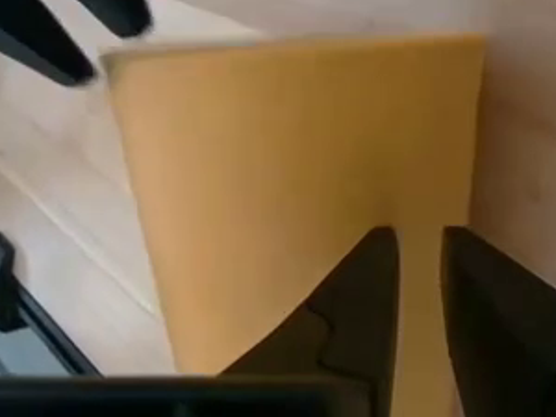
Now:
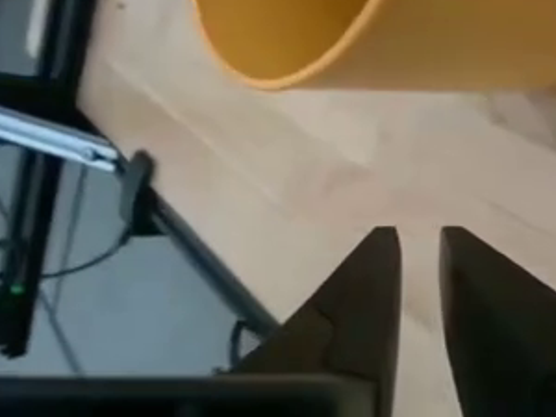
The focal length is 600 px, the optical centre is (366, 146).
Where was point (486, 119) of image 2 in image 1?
hidden
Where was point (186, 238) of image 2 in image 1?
[58, 340]
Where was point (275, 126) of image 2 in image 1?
[136, 217]
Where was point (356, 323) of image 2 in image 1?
on the gripper
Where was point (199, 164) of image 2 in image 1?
[59, 253]
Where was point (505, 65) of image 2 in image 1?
hidden
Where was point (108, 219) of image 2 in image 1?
out of view
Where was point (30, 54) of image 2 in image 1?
out of view
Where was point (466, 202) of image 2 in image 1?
hidden
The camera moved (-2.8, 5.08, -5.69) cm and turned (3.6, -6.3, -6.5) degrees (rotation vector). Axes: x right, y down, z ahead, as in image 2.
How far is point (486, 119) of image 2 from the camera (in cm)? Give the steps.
Same point in image 1: hidden, so can't triangulate
Estimated depth ≈ 24.1 cm
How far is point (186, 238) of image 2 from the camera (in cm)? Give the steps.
Same point in image 1: (58, 340)
Lens distortion: small
Without the rotation = (58, 340) rotated by (-3.6, 6.3, 6.5) degrees = (111, 340)
Shift in y = 340 − 238 = 102 px
Pixels from centre = 340 − 146 = 194 px
Depth = (focal length × move down − pixels from centre × move ahead) / shift = (600 × 5.08 − 194 × (-5.69)) / 102 = (3048 − (-1103.86)) / 102 = 4151.86 / 102 = 40.7 cm
